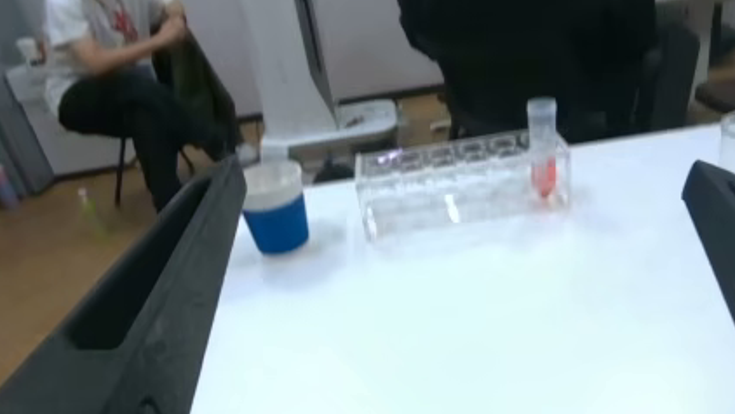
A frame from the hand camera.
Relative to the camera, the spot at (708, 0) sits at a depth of 1.6 meters.
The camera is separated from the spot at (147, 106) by 2.2 meters.
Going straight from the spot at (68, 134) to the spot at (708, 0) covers 3.1 meters.
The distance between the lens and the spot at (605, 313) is 0.5 meters.
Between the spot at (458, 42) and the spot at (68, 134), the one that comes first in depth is the spot at (458, 42).
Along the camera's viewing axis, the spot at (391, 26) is 3.4 meters out.
